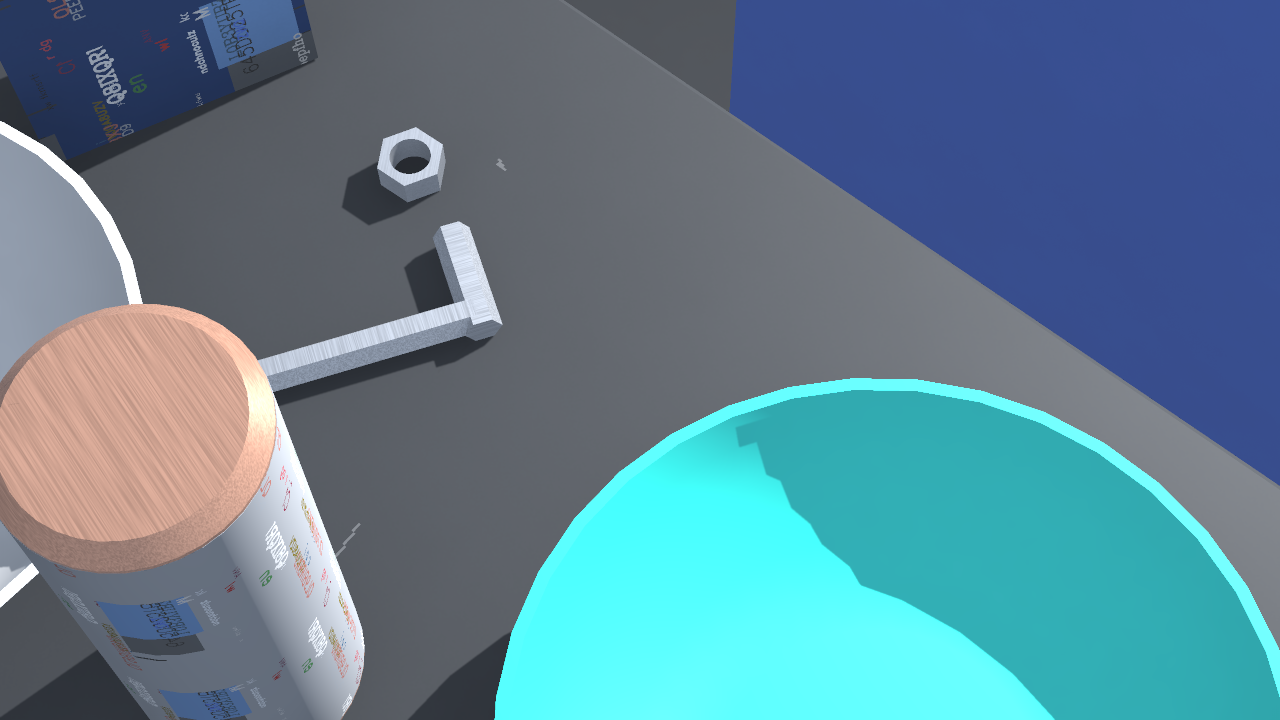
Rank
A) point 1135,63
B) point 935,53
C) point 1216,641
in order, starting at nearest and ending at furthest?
point 1216,641
point 1135,63
point 935,53

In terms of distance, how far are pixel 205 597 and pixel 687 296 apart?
188 mm

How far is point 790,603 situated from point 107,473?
0.184 meters

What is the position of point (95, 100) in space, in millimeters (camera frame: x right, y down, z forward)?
(-142, -68, 526)

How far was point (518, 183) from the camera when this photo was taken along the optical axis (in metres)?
0.537

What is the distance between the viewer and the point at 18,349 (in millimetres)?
509

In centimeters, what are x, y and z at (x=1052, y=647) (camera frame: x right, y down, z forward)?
(9.7, 6.7, 47.1)

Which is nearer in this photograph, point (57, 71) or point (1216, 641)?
point (1216, 641)

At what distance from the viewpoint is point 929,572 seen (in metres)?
0.479

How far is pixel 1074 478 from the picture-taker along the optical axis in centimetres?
46.7

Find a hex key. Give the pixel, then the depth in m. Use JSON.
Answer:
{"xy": [405, 332], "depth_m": 0.507}

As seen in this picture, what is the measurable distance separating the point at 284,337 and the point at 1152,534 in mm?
221

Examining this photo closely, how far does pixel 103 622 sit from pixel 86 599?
12 mm

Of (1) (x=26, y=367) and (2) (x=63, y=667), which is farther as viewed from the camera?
(2) (x=63, y=667)

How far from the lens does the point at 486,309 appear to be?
510mm

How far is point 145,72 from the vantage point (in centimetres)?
52.6

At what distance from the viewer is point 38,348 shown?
36.5 centimetres

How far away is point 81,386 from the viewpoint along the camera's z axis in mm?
360
